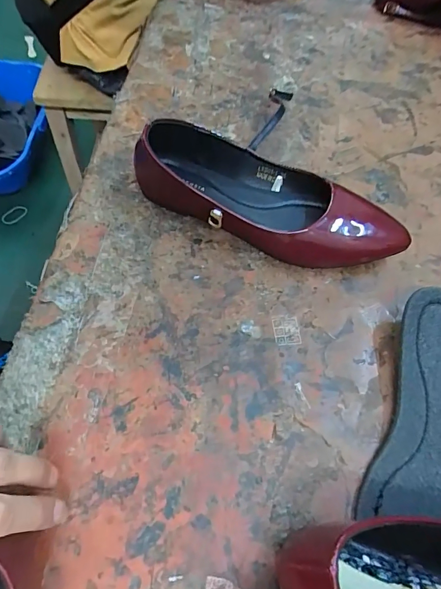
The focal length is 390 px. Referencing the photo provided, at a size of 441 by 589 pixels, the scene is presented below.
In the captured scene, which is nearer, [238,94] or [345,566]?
[345,566]

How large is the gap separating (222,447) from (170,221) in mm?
197

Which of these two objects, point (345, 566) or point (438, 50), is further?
point (438, 50)

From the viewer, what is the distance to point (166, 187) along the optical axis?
1.125 feet

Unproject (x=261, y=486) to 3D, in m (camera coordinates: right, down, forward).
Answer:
(0.027, 0.127, 0.258)

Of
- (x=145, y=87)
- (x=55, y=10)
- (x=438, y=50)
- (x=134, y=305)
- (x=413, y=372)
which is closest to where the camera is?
(x=413, y=372)

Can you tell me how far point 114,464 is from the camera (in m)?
0.260

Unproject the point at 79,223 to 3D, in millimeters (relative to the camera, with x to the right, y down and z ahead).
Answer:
(-125, -63, 346)

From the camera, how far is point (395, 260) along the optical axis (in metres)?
0.344

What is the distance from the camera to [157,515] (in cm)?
24.8

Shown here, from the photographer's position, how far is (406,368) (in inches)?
11.04

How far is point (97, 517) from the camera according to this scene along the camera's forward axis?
0.810 feet

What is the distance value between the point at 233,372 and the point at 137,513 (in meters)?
0.111

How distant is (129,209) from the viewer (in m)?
0.355

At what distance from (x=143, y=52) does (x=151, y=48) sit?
11mm

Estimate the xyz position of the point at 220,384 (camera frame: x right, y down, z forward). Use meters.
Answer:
(0.000, 0.067, 0.288)

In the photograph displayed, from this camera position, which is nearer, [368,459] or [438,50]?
[368,459]

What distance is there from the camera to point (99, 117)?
0.795 m

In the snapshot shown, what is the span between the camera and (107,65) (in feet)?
2.143

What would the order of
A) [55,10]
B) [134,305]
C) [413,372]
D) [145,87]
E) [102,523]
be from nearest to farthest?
[102,523] < [413,372] < [134,305] < [145,87] < [55,10]

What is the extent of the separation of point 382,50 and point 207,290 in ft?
1.348

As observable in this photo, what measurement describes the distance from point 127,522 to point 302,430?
129 mm

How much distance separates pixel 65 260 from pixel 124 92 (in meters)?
0.219
